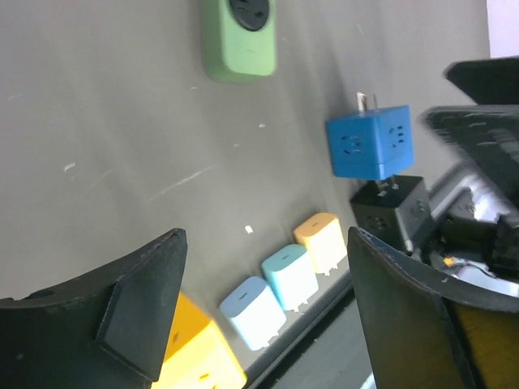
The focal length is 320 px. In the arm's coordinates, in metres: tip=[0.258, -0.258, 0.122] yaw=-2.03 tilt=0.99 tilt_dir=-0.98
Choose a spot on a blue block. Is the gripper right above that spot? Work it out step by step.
Blue block: at (370, 142)
Where the gripper would land: (179, 214)
Offset right in the picture ≈ 0.158 m
Offset up in the picture ≈ 0.059 m
Picture right, in the arm's axes = (cos(yaw), sin(yaw)) = (cos(-2.03), sin(-2.03)) = (-0.443, -0.896)
Picture up, in the arm's axes = (-sin(yaw), cos(yaw)) = (0.896, -0.443)
Move = offset right × picture right + offset up × picture up = 0.158 × (-0.443, -0.896) + 0.059 × (0.896, -0.443) = (-0.017, -0.168) m
New position = tip + move = (0.258, -0.258) + (-0.017, -0.168) = (0.241, -0.426) m
Length of the move = √((-0.017)² + (-0.168)²) = 0.169 m
Lined up (within 0.02 m)? 0.169 ≥ 0.02, so no
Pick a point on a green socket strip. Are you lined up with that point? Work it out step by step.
Green socket strip: at (238, 38)
Where the gripper would land: (179, 214)
Offset right in the picture ≈ 0.031 m
Offset up in the picture ≈ 0.125 m
Picture right, in the arm's axes = (cos(yaw), sin(yaw)) = (cos(-2.03), sin(-2.03)) = (-0.443, -0.896)
Picture up, in the arm's axes = (-sin(yaw), cos(yaw)) = (0.896, -0.443)
Move = offset right × picture right + offset up × picture up = 0.031 × (-0.443, -0.896) + 0.125 × (0.896, -0.443) = (0.098, -0.083) m
New position = tip + move = (0.258, -0.258) + (0.098, -0.083) = (0.356, -0.341) m
Length of the move = √(0.098² + (-0.083)²) = 0.128 m
Lined up (within 0.02 m)? 0.128 ≥ 0.02, so no
